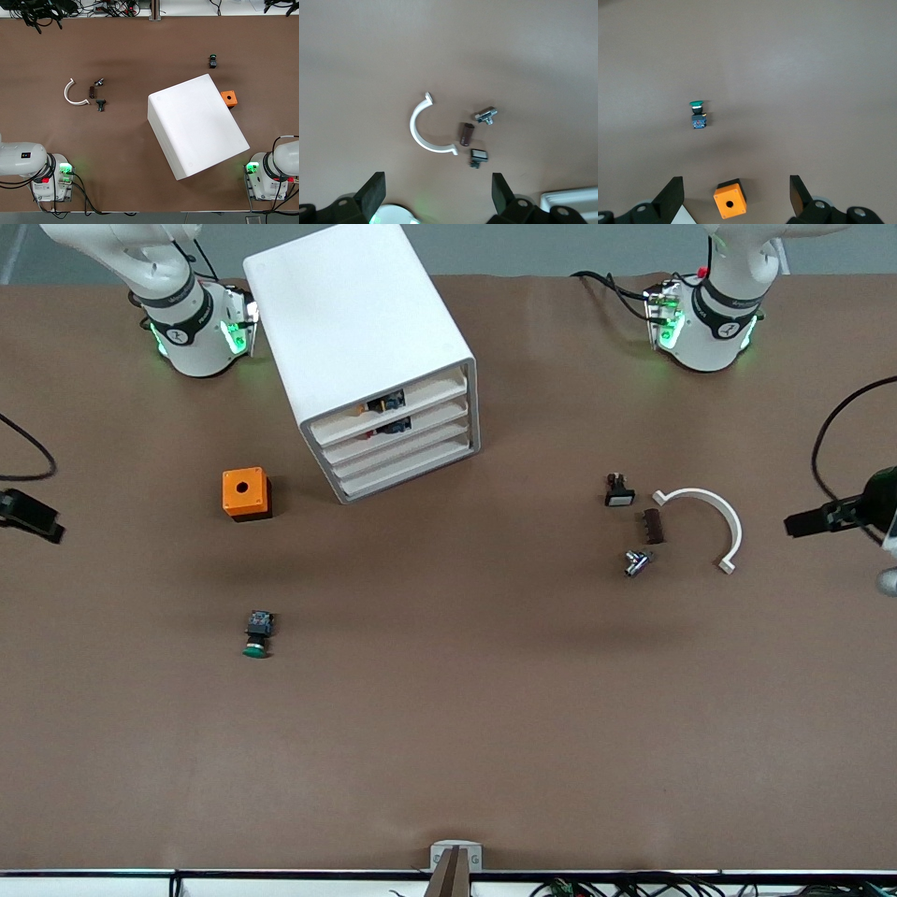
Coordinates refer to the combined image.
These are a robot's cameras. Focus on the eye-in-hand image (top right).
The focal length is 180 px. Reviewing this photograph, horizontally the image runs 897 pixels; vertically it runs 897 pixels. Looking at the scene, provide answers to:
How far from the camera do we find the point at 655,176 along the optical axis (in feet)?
1.876

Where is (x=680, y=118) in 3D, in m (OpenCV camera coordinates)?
(-0.203, 0.018, 0.542)

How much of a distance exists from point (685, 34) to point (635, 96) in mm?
239

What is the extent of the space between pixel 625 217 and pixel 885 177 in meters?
0.665

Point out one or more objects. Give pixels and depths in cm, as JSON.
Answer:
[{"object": "cube", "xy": [730, 198], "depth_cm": 51.3}]

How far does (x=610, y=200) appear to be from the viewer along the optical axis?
59.1cm

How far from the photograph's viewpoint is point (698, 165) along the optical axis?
0.560m

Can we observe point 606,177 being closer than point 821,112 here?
No

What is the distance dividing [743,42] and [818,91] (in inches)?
9.90

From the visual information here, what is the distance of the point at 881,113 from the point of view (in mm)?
513

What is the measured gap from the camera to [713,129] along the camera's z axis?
542 mm

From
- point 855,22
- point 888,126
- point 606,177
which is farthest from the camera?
point 606,177

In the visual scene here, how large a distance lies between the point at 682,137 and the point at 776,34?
403 millimetres

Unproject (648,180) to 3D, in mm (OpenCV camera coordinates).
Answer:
(-321, 217, 575)

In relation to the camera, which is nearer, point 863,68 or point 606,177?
point 863,68

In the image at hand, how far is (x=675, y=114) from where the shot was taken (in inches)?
21.28

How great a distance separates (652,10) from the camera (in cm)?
49.8

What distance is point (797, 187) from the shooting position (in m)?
0.125
